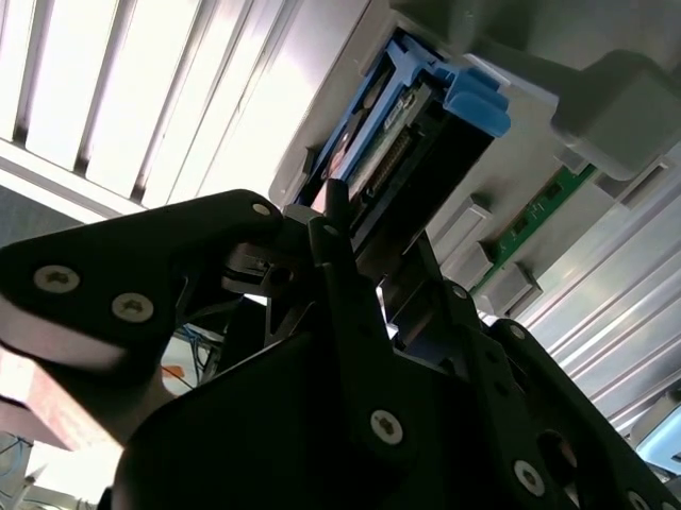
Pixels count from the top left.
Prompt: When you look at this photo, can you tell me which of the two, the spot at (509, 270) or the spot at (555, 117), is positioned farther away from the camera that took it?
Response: the spot at (509, 270)

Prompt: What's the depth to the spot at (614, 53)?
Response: 12.1 cm

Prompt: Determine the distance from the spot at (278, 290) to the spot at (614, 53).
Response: 11.8 cm

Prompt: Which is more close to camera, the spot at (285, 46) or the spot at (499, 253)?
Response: the spot at (285, 46)

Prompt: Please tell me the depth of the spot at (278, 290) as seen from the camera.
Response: 11.4 cm

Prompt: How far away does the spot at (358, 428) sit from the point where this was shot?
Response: 6.4 cm

